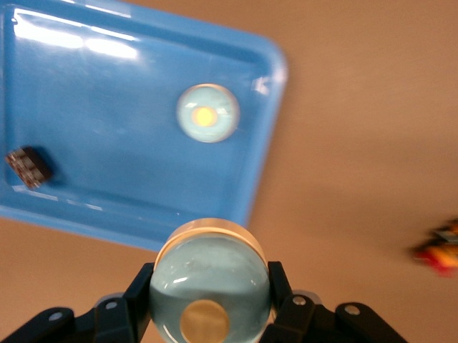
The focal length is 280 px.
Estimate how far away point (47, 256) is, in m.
0.386
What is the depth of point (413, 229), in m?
0.354
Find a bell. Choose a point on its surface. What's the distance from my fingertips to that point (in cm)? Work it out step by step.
Where the fingertips would meet: pixel (212, 273), depth: about 16.4 cm
Bell: pixel (209, 289), depth: about 11.6 cm
Forward = object depth - fingertip depth = 11.6 - 16.4 = -4.8 cm
Right of the fingertips: about 0.2 cm
Down from the fingertips: about -1.0 cm
Total distance = sqrt(forward^2 + right^2 + down^2) = sqrt((-4.8)^2 + 0.2^2 + (-1.0)^2) = 4.9 cm
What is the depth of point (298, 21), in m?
0.288
